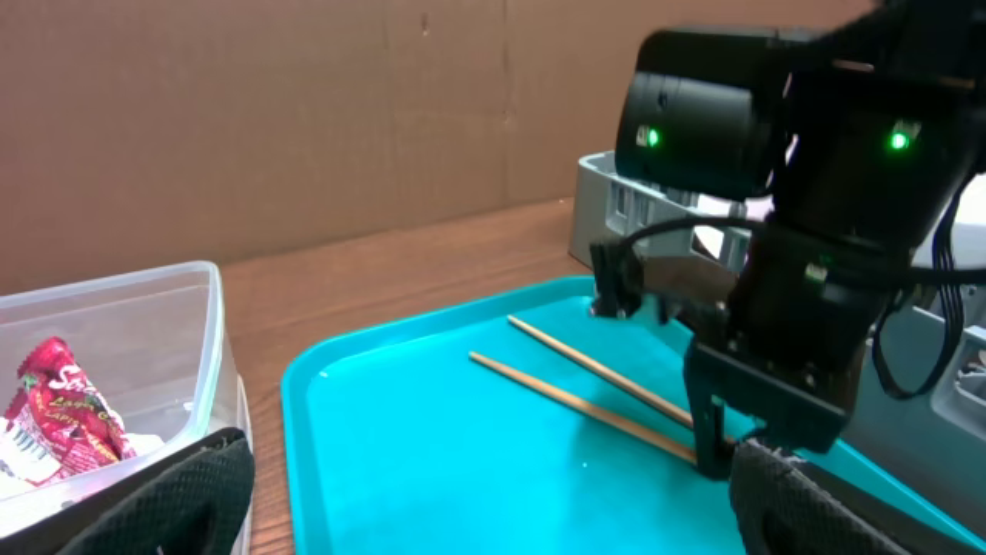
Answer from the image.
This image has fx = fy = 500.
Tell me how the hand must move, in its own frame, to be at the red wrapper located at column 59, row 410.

213 millimetres left; 93 millimetres down; 118 millimetres forward

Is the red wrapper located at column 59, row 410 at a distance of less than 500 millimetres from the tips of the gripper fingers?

yes

